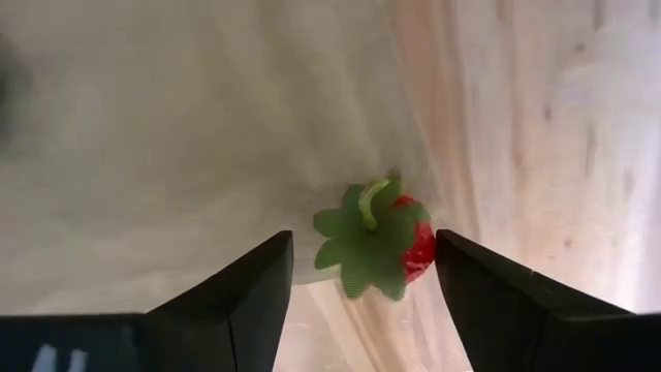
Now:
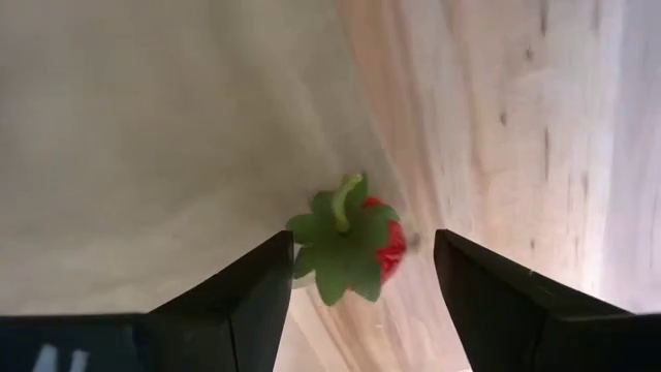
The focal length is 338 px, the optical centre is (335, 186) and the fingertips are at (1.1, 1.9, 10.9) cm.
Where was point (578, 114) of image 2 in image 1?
[628, 109]
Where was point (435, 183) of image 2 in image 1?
[473, 179]
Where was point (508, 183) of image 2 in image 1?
[549, 179]
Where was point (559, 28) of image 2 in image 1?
[611, 23]
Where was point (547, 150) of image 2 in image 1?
[591, 146]
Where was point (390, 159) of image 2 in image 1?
[430, 154]
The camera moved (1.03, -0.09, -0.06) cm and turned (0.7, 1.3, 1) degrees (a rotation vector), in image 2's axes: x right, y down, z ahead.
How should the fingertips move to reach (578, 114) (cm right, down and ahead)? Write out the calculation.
Match in image 1: (628, 109)
Lens distortion: small
With the camera's turn undone = (628, 109) rotated by (-0.7, -1.3, -1) degrees = (613, 110)
Disparity in x = 613 - 578 = 35 px
Pixels from centre = 613 - 335 = 278 px
Depth = (focal length * move right - pixels from centre * move ahead) / disparity = (338 * 1.03 - 278 * (-0.06)) / 35 = (348.14 - (-16.68)) / 35 = 364.82 / 35 = 10.4 cm
Right of the camera = (x - centre x) * depth / focal length = (578 - 335) * 10.4 / 338 = 7.5 cm
Down from the camera = (y - centre y) * depth / focal length = (114 - 186) * 10.4 / 338 = -2.2 cm
From the fingertips = (right, down, depth) - fingertips = (7.5, -2.2, 10.4) - (1.1, 1.9, 10.9) = (6.4, -4.1, -0.5) cm
Between the fingers? no
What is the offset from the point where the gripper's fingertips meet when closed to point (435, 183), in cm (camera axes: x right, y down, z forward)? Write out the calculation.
Match in image 1: (473, 179)
Lens distortion: small
With the camera's turn undone = (473, 179) rotated by (-0.7, -1.3, -1) degrees = (464, 181)
Disparity in x = 464 - 435 = 29 px
Pixels from centre = 464 - 335 = 129 px
Depth = (focal length * move right - pixels from centre * move ahead) / disparity = (338 * 1.03 - 129 * (-0.06)) / 29 = (348.14 - (-7.74)) / 29 = 355.88 / 29 = 12.3 cm
Right of the camera = (x - centre x) * depth / focal length = (435 - 335) * 12.3 / 338 = 3.6 cm
Down from the camera = (y - centre y) * depth / focal length = (183 - 186) * 12.3 / 338 = -0.1 cm
From the fingertips = (right, down, depth) - fingertips = (3.6, -0.1, 12.3) - (1.1, 1.9, 10.9) = (2.5, -2.0, 1.4) cm
Between the fingers? no
